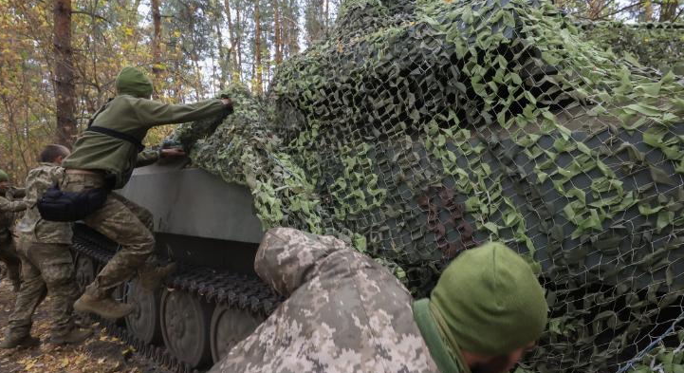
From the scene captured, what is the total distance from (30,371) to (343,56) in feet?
13.2

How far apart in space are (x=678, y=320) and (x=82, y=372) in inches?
179

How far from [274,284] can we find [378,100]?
1.54m

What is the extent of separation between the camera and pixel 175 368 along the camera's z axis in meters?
4.12

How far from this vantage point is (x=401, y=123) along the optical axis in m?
2.64

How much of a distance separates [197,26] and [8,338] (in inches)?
670

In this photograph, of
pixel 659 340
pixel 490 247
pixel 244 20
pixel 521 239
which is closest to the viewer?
pixel 490 247

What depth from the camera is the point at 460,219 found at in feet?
7.11

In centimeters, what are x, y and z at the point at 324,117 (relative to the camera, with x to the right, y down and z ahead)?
(-11, -45, 312)

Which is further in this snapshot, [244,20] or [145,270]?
[244,20]

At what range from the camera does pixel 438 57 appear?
2.43m

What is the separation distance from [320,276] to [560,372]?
3.65 ft

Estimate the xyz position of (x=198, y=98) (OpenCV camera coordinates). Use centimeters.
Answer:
(-573, -353, 1933)

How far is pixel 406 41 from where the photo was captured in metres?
2.63

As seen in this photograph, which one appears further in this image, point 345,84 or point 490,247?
point 345,84

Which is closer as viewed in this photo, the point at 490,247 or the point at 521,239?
the point at 490,247

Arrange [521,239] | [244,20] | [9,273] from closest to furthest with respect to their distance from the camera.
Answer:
[521,239] → [9,273] → [244,20]

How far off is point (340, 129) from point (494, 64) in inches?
42.4

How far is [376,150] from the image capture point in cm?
274

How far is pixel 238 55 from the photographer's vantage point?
79.3 feet

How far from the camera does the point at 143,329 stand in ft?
15.4

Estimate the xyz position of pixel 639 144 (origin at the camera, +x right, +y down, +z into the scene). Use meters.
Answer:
(1.08, -0.15, 1.73)

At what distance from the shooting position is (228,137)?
333cm
